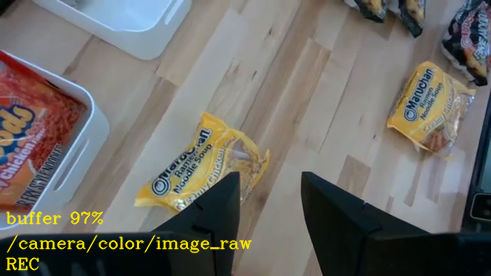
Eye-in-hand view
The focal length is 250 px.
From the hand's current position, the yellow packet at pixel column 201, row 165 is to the left.
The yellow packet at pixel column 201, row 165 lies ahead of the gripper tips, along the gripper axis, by 7 inches.
